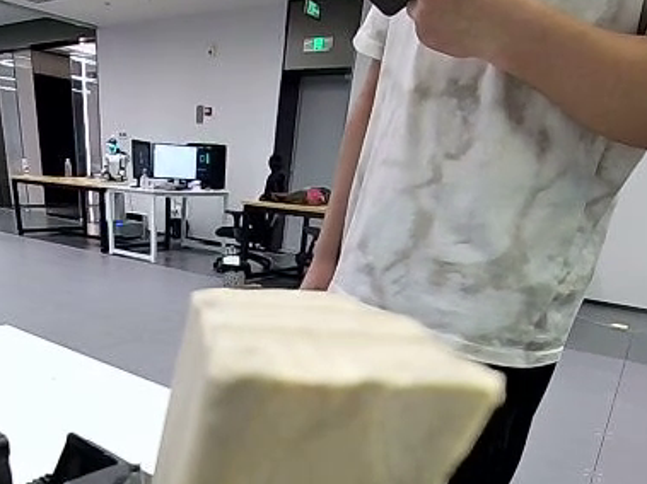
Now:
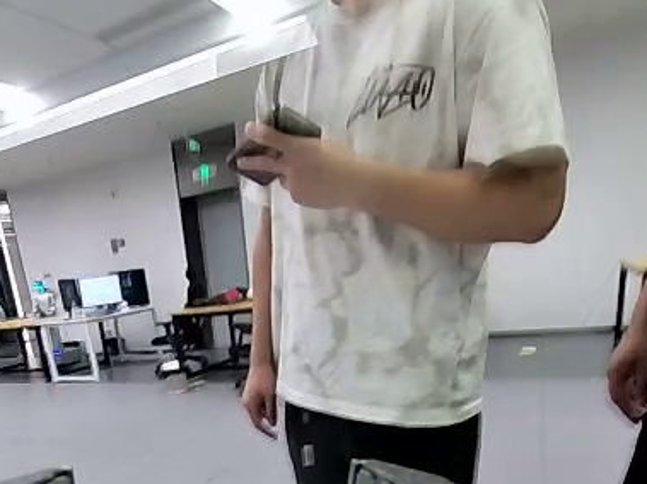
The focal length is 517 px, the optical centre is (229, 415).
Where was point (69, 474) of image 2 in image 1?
on the gripper
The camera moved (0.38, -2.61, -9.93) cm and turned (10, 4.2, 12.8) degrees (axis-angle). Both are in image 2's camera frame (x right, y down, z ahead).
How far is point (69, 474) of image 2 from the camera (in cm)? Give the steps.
Match in image 1: it moves with the camera, so can't triangulate
Estimated depth ≈ 10.1 cm
